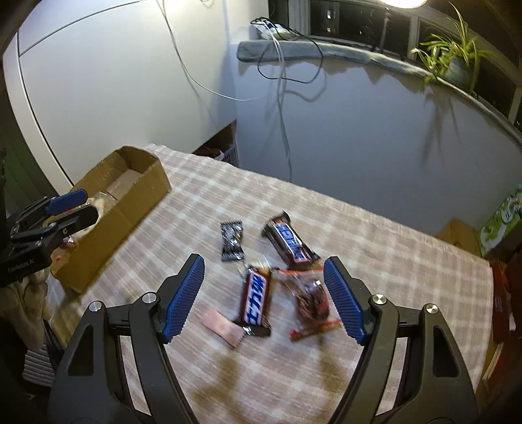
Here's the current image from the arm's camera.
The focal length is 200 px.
Question: Edge to edge, how wide is the small black packet located at (232, 241)?
A: 1.0 inches
B: 1.9 inches
Answer: A

Question: Which one is closer to the lens, the pink wafer packet located at (223, 328) or the small black packet located at (232, 241), in this image?
A: the pink wafer packet
B: the small black packet
Answer: A

Question: Let me know the length of the small black packet located at (232, 241).
A: 2.0 inches
B: 3.9 inches
Answer: A

Question: So how far away from us is the checked tablecloth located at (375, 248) in this picture?
A: 14.9 inches
B: 24.5 inches
C: 9.1 inches
D: 5.5 inches
Answer: C

Question: How distant is the small black packet located at (232, 241) from the pink wafer packet located at (223, 328)?
A: 1.1 inches
B: 0.5 inches
C: 2.1 inches
D: 4.1 inches
Answer: D

